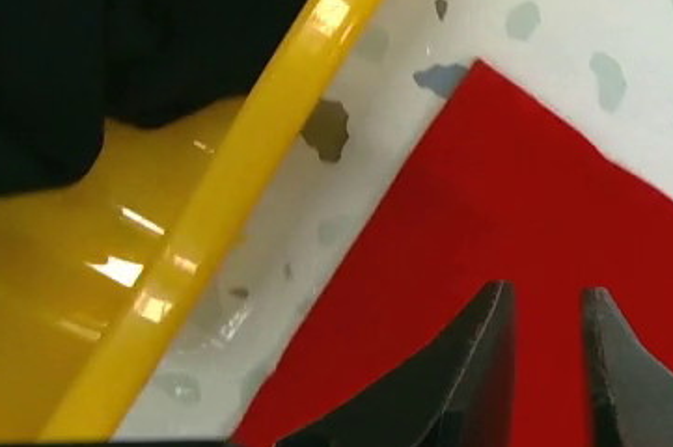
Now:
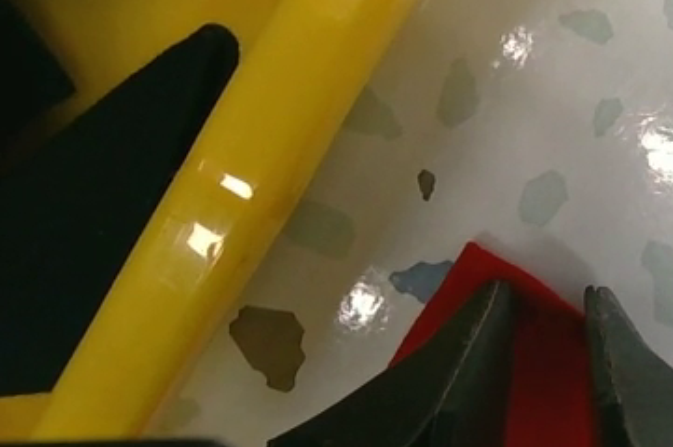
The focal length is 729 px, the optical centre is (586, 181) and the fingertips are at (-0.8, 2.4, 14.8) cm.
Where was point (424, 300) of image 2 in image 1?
[439, 95]
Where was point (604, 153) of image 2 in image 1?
out of view
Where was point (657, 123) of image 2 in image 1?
out of view
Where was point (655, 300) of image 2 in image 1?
[599, 93]
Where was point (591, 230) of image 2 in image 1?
[556, 44]
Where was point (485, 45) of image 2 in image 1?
out of view
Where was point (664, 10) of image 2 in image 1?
out of view
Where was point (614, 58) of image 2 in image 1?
out of view
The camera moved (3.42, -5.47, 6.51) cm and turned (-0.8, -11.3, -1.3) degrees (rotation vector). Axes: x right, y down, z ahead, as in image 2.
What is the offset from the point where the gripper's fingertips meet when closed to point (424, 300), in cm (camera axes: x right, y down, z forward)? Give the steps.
Same point in image 1: (439, 95)
Lens distortion: small
Corrected for the turn = (439, 95) rotated by (0.8, 11.3, 1.3) degrees = (587, 85)
Shift in y = 85 - 300 = -215 px
Pixels from centre = 85 - 181 = -96 px
Depth = (focal length × move down - pixels from centre × move ahead) / shift = (729 × (-5.47) - (-96) × 6.51) / (-215) = (-3987.63 - (-624.96)) / (-215) = -3362.67 / (-215) = 15.6 cm
Right of the camera = (x - centre x) × depth / focal length = (424 - 586) × 15.6 / 729 = -3.5 cm
Down from the camera = (y - centre y) × depth / focal length = (300 - 181) × 15.6 / 729 = 2.5 cm
Offset = (right, down, depth) - fingertips = (-3.5, 2.5, 15.6) - (-0.8, 2.4, 14.8) = (-2.7, 0.1, 0.8) cm
Is that point where the fingertips would close? maybe
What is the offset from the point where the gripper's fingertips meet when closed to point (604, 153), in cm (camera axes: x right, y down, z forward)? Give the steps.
Same point in image 1: out of view, so can't triangulate
Estimated depth ≈ 15.0 cm
Right of the camera = (x - centre x) × depth / focal length = (604 - 586) × 15.0 / 729 = 0.4 cm
Down from the camera = (y - centre y) × depth / focal length = (153 - 181) × 15.0 / 729 = -0.6 cm
Offset = (right, down, depth) - fingertips = (0.4, -0.6, 15.0) - (-0.8, 2.4, 14.8) = (1.2, -3.0, 0.2) cm
Is that point where the fingertips would close? no
